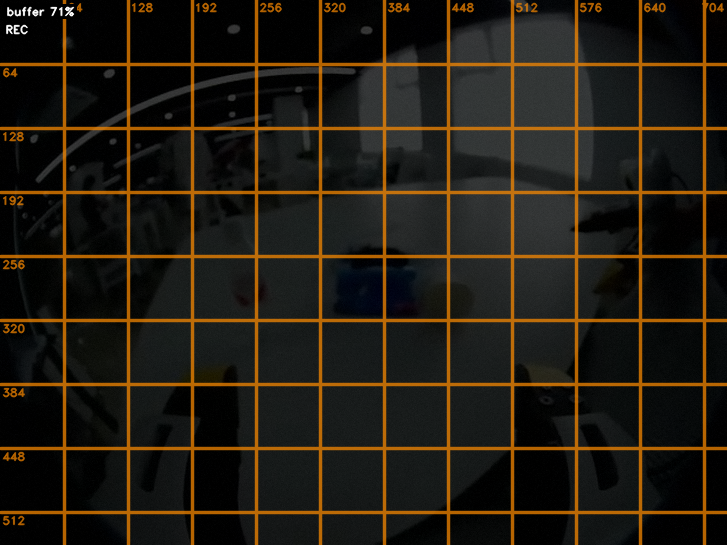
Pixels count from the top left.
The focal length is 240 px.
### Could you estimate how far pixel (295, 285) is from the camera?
about 0.45 metres

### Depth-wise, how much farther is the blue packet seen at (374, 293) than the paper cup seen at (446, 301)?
about 0.06 metres

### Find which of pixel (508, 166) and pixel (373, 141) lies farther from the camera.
pixel (373, 141)

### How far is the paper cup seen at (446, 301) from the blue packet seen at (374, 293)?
about 0.11 metres

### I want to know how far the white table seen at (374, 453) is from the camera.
about 0.18 metres

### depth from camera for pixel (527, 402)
about 0.07 metres

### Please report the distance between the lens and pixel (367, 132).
about 4.02 metres

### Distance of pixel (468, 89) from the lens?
about 2.07 metres

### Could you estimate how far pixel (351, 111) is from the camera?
about 4.14 metres

